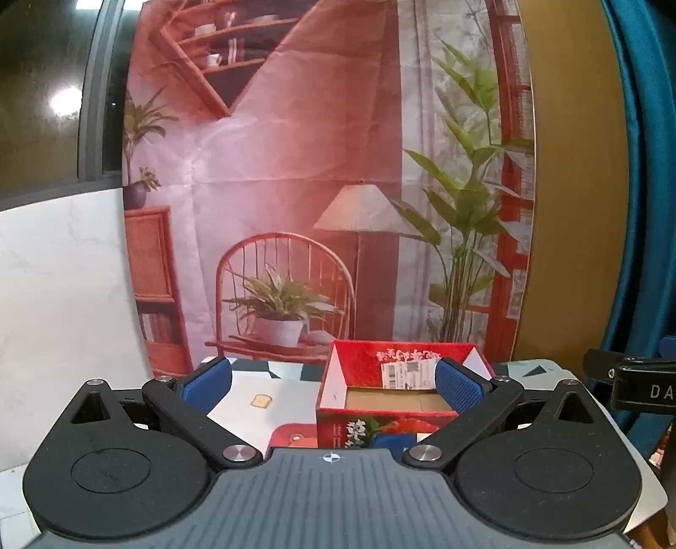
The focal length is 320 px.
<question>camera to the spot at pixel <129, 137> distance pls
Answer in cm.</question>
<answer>79.1 cm</answer>
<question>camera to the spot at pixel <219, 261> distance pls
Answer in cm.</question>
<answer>88.5 cm</answer>
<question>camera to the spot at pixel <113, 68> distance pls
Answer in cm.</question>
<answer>89.7 cm</answer>
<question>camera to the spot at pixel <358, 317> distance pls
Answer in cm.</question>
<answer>90.2 cm</answer>
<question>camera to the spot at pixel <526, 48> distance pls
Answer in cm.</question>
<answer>59.7 cm</answer>
